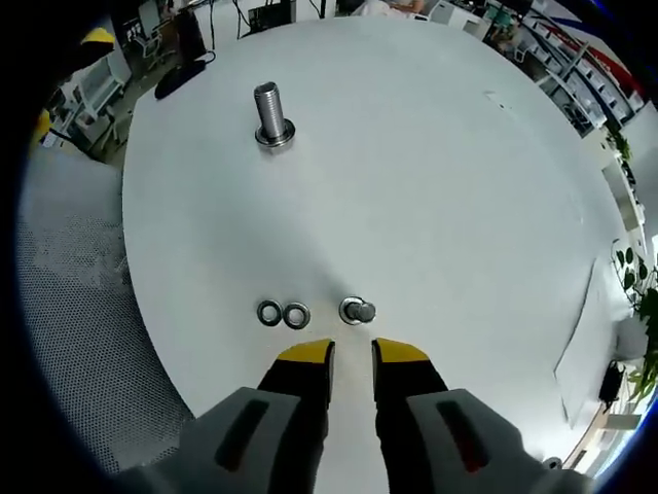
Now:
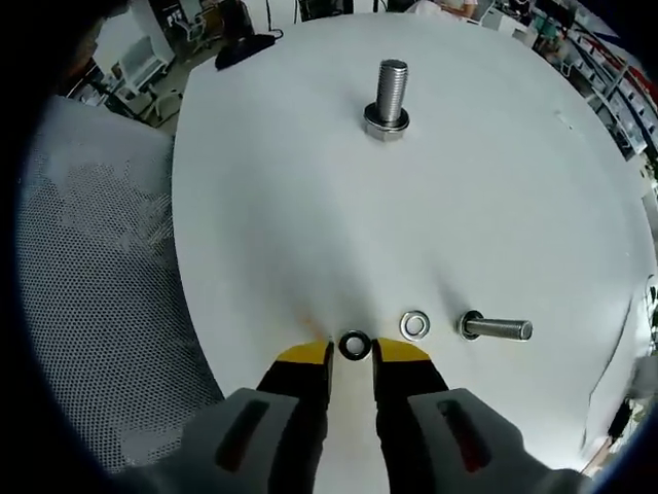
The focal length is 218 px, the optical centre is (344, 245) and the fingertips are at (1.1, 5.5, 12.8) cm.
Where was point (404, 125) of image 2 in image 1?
[288, 137]
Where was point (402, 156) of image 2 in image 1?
[288, 166]
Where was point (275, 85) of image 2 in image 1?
[199, 112]
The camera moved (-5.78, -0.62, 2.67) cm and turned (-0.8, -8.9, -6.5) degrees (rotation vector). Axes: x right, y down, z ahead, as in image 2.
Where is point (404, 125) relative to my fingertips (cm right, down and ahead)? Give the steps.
Match in image 1: (288, 137)
Lens distortion: too large to triangulate
Depth: about 14.9 cm
Right of the camera: about 4.8 cm
Down from the camera: about -9.5 cm
Offset = (right, down, depth) - fingertips = (4.8, -9.5, 14.9) - (1.1, 5.5, 12.8) = (3.7, -15.0, 2.1) cm
Is that point where the fingertips would close? no
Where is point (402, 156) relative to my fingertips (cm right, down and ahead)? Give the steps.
Match in image 1: (288, 166)
Lens distortion: too large to triangulate
Depth: about 15.8 cm
Right of the camera: about 4.6 cm
Down from the camera: about -7.0 cm
Offset = (right, down, depth) - fingertips = (4.6, -7.0, 15.8) - (1.1, 5.5, 12.8) = (3.5, -12.5, 3.0) cm
Is that point where the fingertips would close? no
